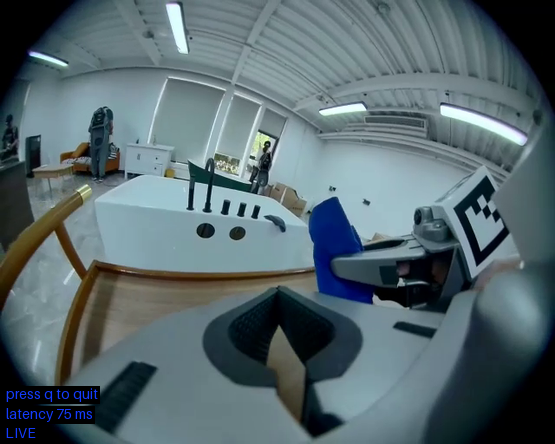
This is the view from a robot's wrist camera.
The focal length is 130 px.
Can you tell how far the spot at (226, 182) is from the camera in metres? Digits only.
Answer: 2.15
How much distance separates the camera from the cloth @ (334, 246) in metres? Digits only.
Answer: 0.15
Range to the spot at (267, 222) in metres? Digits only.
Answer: 0.90
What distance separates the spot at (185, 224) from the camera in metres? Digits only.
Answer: 0.66
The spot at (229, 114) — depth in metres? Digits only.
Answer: 2.71
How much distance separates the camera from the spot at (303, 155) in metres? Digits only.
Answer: 3.99
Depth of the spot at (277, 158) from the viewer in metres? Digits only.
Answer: 3.74
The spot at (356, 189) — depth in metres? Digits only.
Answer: 3.07
